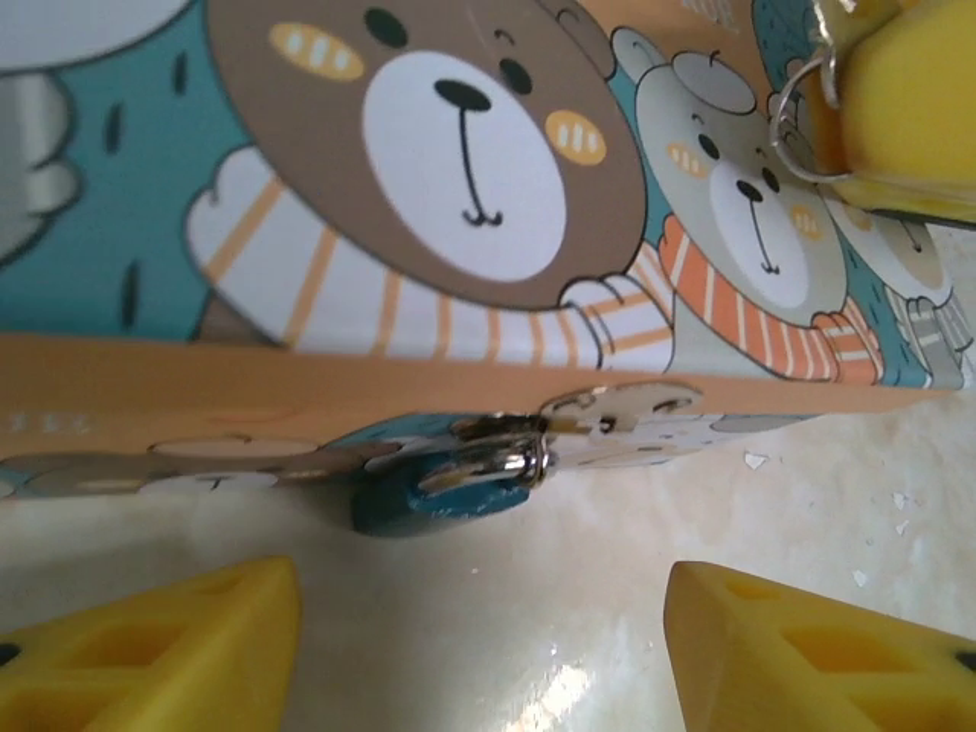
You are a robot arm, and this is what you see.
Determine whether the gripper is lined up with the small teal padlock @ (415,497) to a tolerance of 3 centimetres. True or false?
true

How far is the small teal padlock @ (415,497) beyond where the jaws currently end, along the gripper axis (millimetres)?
Looks like 8 millimetres.

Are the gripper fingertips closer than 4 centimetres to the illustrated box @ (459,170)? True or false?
false

